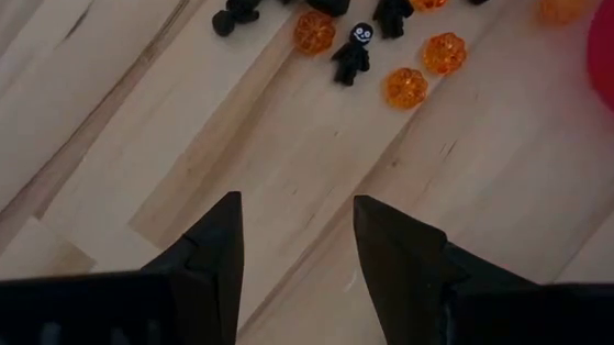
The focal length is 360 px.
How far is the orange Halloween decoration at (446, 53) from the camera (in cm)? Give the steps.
Actual span ≈ 2.4 cm
Opposite edges: (423, 53), (466, 53)
Span in the image = 466 − 423 = 43 px
Distance from the camera = focal length × actual span / span in the image = 360 × 2.4 / 43 = 20.1 cm
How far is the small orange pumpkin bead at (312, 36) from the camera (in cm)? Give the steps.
Actual span ≈ 2.4 cm
Opposite edges: (307, 54), (321, 12)
Span in the image = √((321 − 307)² + (54 − 12)²) = 44 px
Distance from the camera = focal length × actual span / span in the image = 360 × 2.4 / 44 = 19.6 cm
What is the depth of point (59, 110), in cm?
19.9
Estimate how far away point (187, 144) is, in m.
0.205
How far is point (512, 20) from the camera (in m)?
0.212
